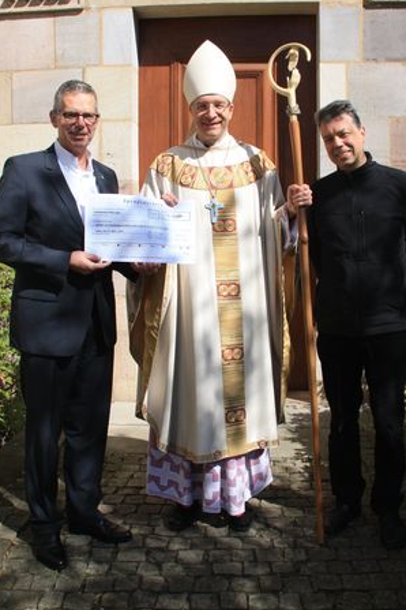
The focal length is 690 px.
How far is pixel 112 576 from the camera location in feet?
9.69

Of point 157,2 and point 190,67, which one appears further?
point 157,2

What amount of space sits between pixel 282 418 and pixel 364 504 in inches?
24.5

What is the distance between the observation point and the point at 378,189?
3.13 meters

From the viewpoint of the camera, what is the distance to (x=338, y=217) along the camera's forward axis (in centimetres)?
318

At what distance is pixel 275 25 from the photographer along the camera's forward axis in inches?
217

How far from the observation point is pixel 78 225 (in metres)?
3.04

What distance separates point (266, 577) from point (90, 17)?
4.34 m

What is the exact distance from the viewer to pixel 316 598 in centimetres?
279

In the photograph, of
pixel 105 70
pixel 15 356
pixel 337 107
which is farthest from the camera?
pixel 105 70

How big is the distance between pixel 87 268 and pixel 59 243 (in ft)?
0.63

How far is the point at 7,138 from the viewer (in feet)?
18.2

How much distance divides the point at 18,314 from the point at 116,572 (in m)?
1.18

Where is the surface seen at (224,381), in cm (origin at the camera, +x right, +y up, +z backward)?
(10, -37, -336)

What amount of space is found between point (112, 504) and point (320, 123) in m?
2.21

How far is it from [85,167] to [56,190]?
24 cm

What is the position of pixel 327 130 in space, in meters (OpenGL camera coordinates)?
(0.56, 0.78, -3.08)

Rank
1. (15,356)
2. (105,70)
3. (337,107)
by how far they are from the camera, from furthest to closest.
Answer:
(105,70), (15,356), (337,107)

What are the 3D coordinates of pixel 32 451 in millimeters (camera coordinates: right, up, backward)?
(-764, -650, -3113)

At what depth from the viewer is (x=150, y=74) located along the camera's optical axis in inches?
222

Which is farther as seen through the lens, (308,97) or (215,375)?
(308,97)

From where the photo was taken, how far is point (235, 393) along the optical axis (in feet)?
11.1
